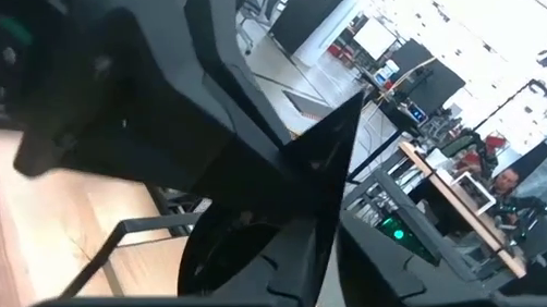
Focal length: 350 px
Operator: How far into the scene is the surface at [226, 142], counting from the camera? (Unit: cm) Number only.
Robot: 10
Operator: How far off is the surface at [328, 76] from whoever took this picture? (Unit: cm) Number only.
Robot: 544
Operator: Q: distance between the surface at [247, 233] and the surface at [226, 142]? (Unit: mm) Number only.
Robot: 43
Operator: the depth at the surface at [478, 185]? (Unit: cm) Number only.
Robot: 294
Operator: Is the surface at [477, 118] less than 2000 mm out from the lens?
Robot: no
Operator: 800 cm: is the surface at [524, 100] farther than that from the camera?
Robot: no
